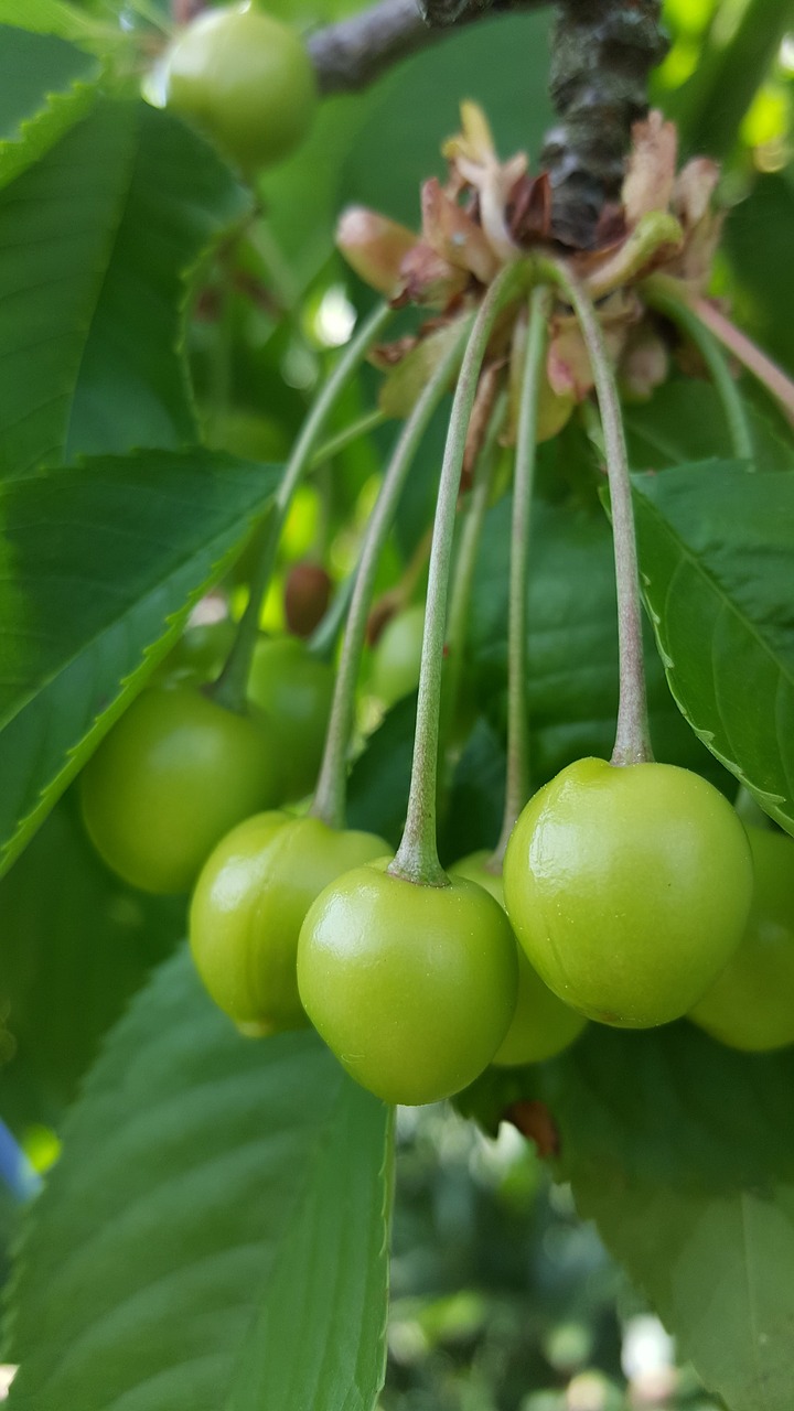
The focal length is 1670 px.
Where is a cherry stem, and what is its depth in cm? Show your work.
Position in the image: (436, 610)
Opposite edges: (410, 881), (507, 267)
Size in the image = sqrt((507 - 410)**2 + (881 - 267)**2) = 622 px
Real size ~ 4.1 cm
Distance = focal length * real size / size in the image = 1670 * 4.1 / 622 = 11.0 cm
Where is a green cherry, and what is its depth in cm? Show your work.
Position in the image: (629, 890)
Opposite edges: (618, 767), (640, 1027)
Size in the image = sqrt((640 - 618)**2 + (1027 - 767)**2) = 261 px
Real size ~ 1.6 cm
Distance = focal length * real size / size in the image = 1670 * 1.6 / 261 = 10.2 cm
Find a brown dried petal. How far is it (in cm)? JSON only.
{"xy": [650, 167], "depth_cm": 13.6}
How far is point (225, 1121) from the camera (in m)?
0.14
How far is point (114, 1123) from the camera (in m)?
0.15
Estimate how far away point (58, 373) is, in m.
0.14
